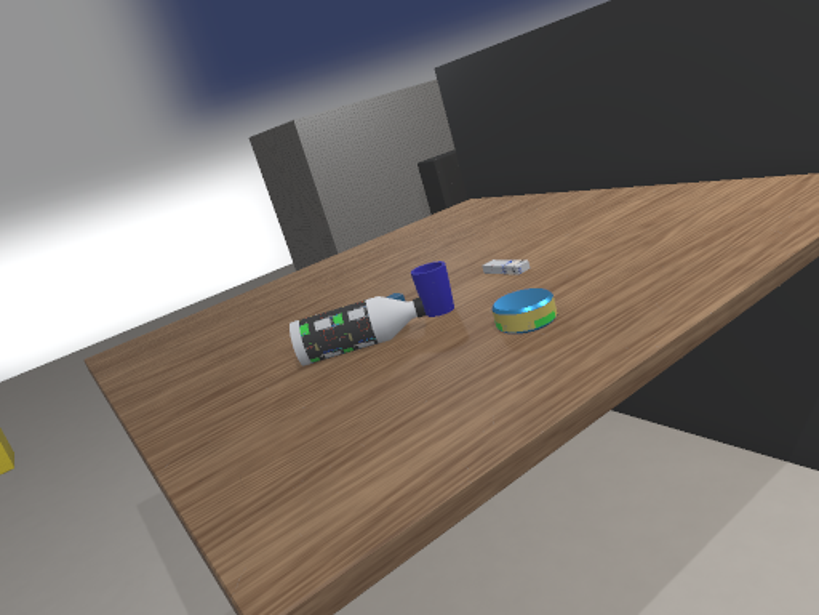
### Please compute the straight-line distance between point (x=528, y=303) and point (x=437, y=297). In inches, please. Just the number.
7.6

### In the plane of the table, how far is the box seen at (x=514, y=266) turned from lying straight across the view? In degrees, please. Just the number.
52

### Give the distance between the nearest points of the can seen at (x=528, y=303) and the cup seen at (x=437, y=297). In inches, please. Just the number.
4.8

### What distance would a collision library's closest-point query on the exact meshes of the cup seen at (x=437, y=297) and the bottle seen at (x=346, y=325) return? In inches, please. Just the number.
1.0

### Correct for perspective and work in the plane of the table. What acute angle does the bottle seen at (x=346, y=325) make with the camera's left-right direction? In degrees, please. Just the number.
4

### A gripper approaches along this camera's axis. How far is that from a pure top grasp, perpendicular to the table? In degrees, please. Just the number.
73

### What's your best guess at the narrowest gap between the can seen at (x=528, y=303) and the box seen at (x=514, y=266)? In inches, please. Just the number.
7.3

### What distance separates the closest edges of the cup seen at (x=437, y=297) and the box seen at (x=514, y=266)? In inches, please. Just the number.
5.3

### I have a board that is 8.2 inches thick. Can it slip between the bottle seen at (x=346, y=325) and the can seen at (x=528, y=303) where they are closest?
No.

